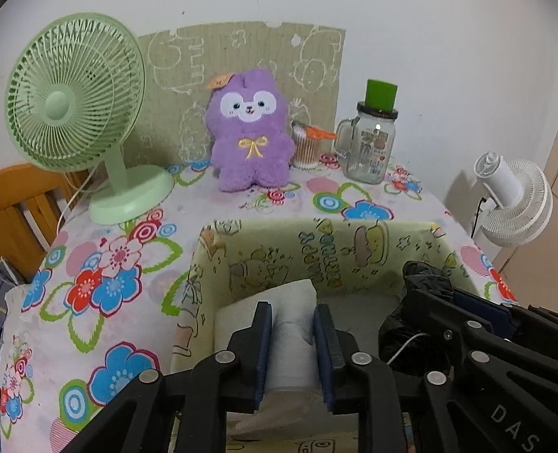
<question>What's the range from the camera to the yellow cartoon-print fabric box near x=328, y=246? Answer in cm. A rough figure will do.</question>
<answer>Approximately 19 cm</answer>
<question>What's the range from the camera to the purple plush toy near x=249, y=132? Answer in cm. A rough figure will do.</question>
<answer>Approximately 36 cm</answer>
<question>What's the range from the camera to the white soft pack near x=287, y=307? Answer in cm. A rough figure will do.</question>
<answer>Approximately 12 cm</answer>
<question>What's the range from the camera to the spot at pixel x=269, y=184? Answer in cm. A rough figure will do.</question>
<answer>Approximately 40 cm</answer>
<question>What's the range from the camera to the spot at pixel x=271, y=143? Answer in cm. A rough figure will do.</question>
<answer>Approximately 38 cm</answer>
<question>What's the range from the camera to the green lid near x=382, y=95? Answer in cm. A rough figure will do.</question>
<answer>Approximately 34 cm</answer>
